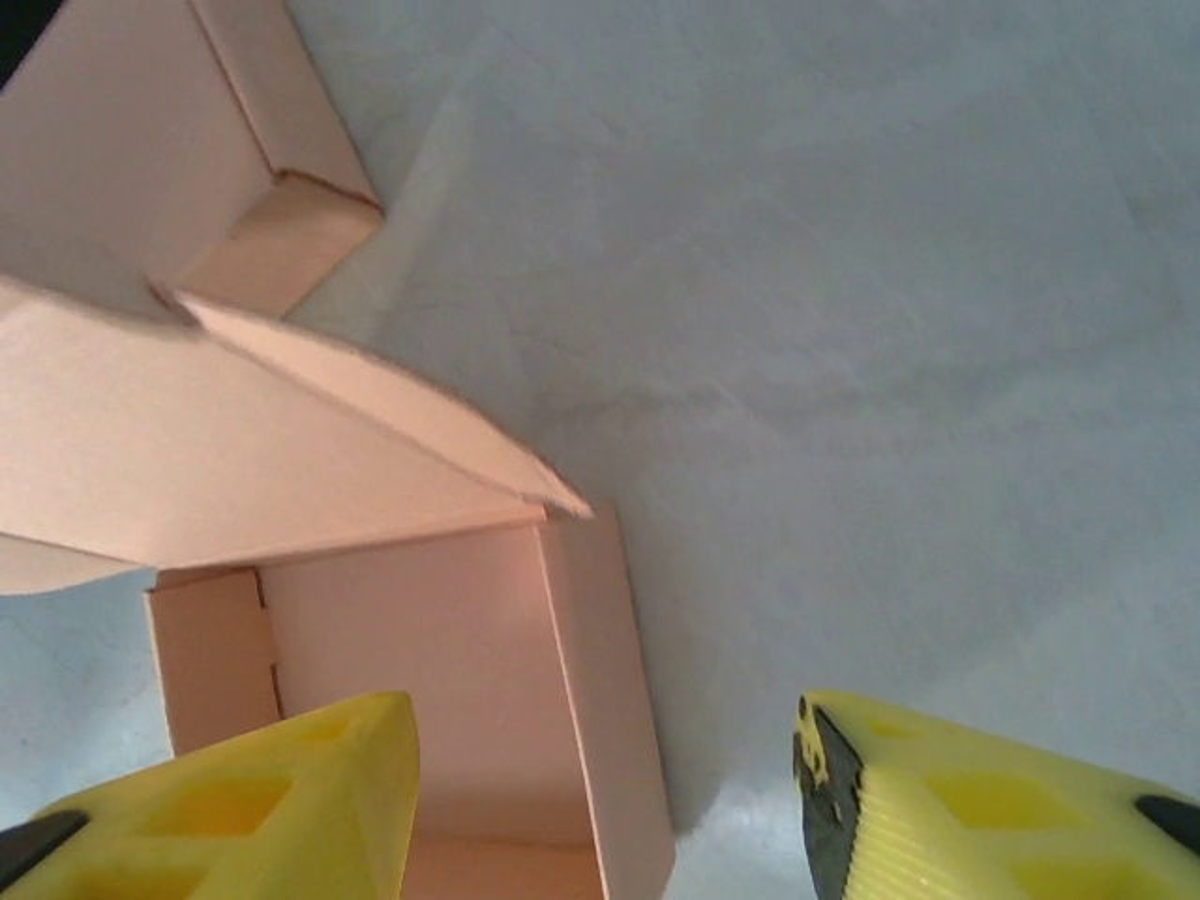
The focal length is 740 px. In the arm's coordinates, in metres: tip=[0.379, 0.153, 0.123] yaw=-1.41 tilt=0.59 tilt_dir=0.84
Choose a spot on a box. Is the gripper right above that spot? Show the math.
Box: at (173, 135)
Spot straight below the gripper: (765, 580)
Offset right in the picture ≈ -0.164 m
Offset up in the picture ≈ 0.130 m
Picture right, in the arm's axes = (cos(yaw), sin(yaw)) = (cos(-1.41), sin(-1.41)) = (0.160, -0.987)
Picture up, in the arm's axes = (-sin(yaw), cos(yaw)) = (0.987, 0.160)
Move = offset right × picture right + offset up × picture up = -0.164 × (0.160, -0.987) + 0.130 × (0.987, 0.160) = (0.102, 0.183) m
Goal = tip + move = (0.379, 0.153) + (0.102, 0.183) = (0.481, 0.336) m
Distance to move = √(0.102² + 0.183²) = 0.210 m
Lined up (within 0.02 m)? 0.210 ≥ 0.02, so no
